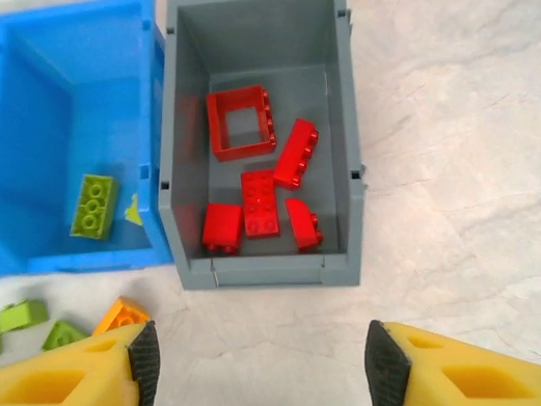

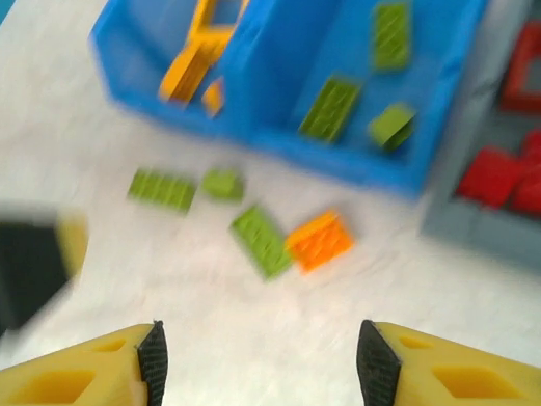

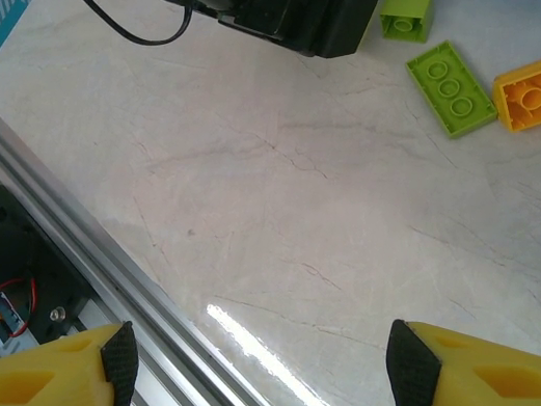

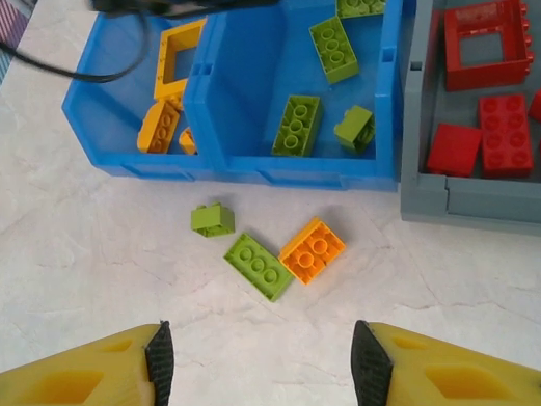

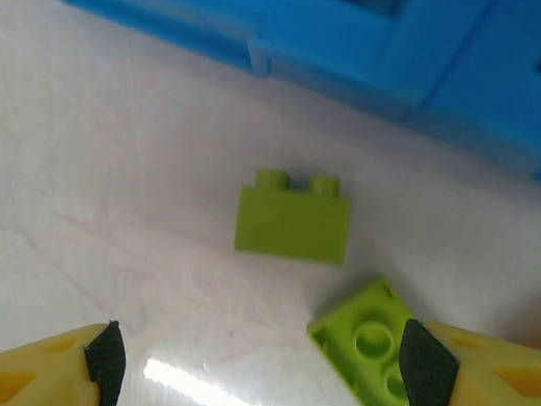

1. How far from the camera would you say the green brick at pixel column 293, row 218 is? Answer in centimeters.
11.7 cm
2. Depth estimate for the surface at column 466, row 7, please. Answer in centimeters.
6.6 cm
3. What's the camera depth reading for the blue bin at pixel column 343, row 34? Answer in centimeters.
8.6 cm
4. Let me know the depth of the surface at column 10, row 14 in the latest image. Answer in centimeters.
15.4 cm
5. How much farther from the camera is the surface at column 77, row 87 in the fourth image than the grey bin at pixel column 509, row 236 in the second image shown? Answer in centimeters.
11.9 cm
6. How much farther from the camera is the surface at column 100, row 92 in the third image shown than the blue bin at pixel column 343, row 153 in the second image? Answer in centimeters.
10.2 cm
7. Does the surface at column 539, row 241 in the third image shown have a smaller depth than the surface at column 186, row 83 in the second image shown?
yes
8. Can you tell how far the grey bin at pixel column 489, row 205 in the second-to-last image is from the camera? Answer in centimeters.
27.6 cm
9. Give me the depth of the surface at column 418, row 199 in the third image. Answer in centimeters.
27.8 cm
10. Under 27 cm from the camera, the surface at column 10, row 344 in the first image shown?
no
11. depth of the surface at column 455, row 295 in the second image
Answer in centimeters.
31.9 cm
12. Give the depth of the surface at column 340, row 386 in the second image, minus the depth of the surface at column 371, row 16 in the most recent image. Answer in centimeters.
23.8 cm
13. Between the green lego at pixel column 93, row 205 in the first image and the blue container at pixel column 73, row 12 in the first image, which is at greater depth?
the green lego
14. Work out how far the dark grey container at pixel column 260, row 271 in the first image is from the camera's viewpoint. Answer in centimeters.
34.3 cm
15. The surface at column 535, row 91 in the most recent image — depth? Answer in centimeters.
8.4 cm
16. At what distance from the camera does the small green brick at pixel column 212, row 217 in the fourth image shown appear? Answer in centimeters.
37.5 cm
